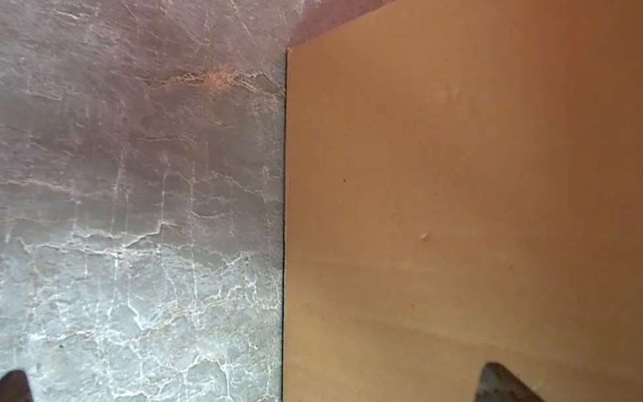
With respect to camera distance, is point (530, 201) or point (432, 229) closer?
point (530, 201)

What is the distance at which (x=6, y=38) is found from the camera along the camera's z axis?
0.149m

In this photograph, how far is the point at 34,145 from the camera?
157 mm

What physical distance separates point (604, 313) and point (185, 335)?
15.3 cm

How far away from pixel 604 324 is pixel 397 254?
69 mm

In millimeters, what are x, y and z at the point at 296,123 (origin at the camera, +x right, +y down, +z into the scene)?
(-15, -39, 238)

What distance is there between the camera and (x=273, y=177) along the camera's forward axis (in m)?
0.240

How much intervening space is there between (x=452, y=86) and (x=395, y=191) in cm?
4.5

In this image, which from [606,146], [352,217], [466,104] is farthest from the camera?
[352,217]

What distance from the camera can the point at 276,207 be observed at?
24.1 centimetres

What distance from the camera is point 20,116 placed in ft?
0.504

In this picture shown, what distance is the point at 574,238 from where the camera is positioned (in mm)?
145

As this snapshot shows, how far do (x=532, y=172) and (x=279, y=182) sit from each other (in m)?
0.127

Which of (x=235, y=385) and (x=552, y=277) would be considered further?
(x=235, y=385)

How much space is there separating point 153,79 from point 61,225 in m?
0.071

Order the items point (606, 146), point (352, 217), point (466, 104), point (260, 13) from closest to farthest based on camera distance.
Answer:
point (606, 146) → point (466, 104) → point (352, 217) → point (260, 13)

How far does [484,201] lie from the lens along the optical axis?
164 millimetres

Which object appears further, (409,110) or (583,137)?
(409,110)

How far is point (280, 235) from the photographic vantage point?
0.242 metres

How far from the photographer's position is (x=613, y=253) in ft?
0.453

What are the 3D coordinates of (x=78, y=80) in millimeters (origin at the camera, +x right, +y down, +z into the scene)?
(-101, -46, 168)

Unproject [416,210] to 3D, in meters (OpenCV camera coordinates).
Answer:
(0.035, 0.002, 0.183)
